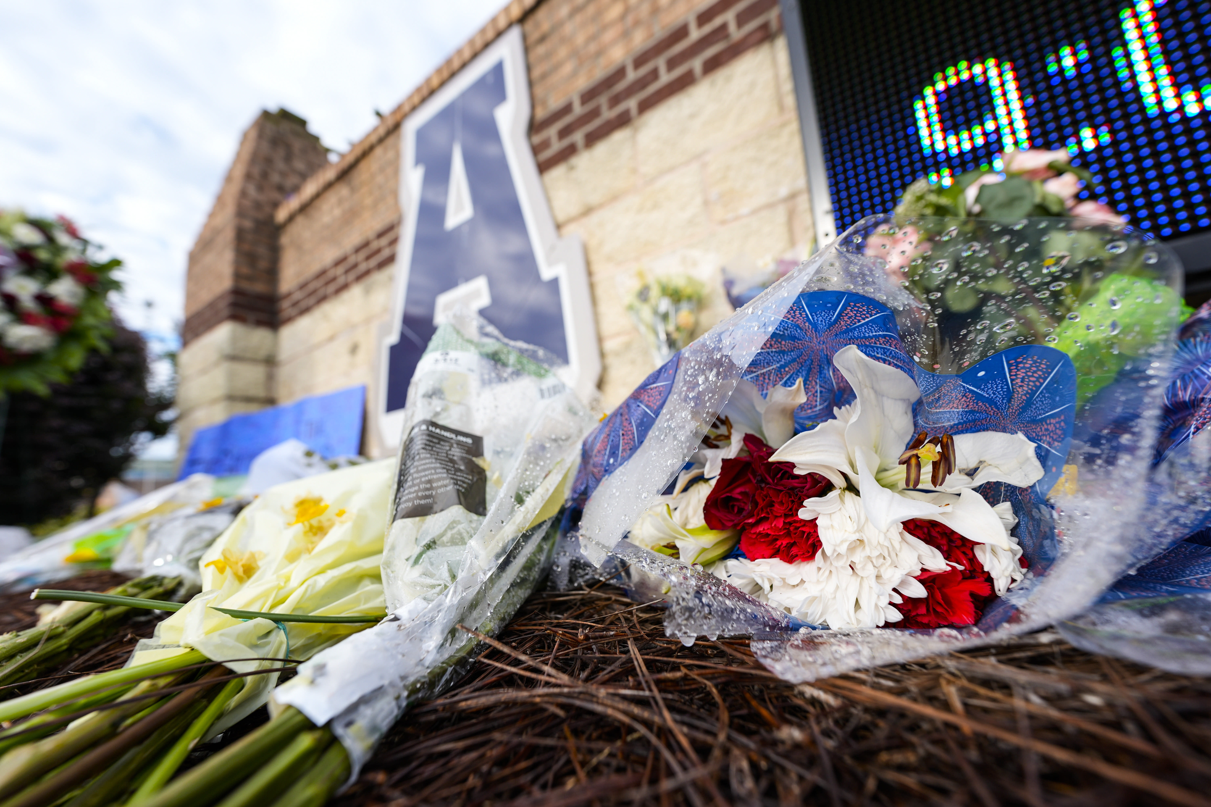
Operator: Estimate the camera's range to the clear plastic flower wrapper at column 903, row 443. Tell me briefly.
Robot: 334 mm or so.
